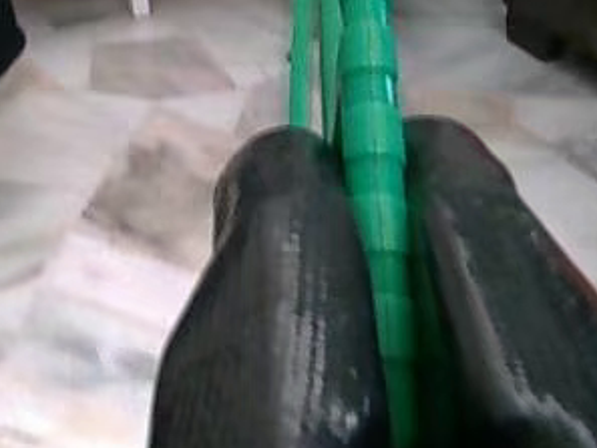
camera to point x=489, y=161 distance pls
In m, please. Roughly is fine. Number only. 0.08
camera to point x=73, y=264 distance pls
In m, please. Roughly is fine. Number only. 1.16
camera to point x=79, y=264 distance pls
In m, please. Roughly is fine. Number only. 1.16
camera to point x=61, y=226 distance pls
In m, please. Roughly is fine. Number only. 1.22
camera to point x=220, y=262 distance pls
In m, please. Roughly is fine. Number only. 0.07
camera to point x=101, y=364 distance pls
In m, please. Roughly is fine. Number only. 1.02
